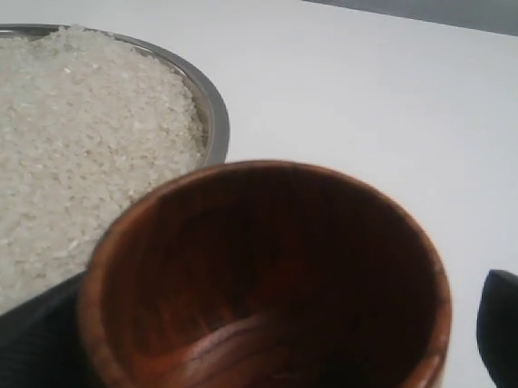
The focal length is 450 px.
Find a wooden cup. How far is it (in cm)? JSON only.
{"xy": [265, 296], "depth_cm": 12.8}
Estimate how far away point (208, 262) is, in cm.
11.7
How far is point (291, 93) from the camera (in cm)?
29.4
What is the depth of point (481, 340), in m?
0.106
